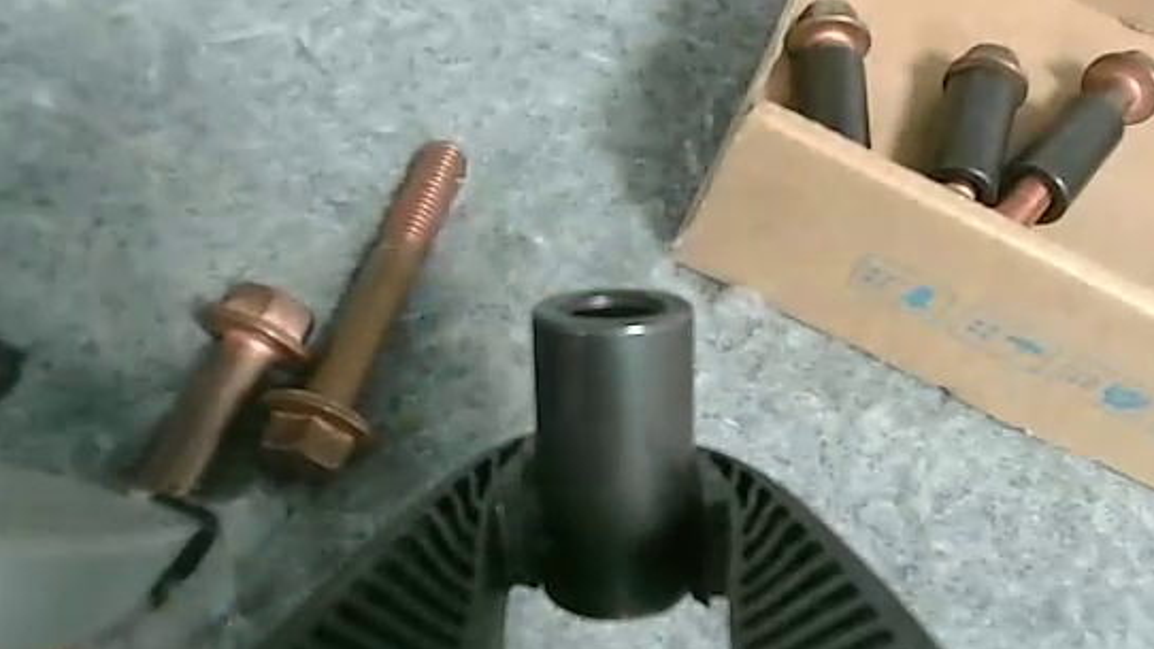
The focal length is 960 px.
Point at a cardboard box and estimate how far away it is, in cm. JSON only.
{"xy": [1029, 345], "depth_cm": 18.1}
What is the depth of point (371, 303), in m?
0.173
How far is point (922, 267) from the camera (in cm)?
17.4
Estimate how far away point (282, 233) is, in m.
0.182
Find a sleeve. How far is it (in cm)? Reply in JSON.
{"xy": [614, 415], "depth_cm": 11.0}
